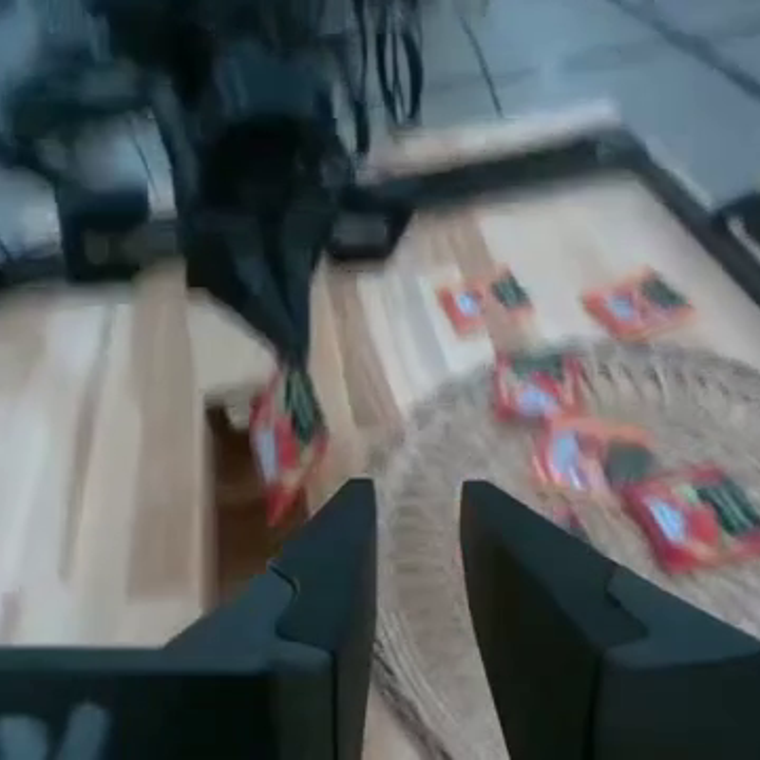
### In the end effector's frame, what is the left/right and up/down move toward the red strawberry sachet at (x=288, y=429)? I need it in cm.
Left: 4.2 centimeters / down: 8.3 centimeters.

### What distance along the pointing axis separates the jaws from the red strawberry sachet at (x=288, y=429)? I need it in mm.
About 210 millimeters.

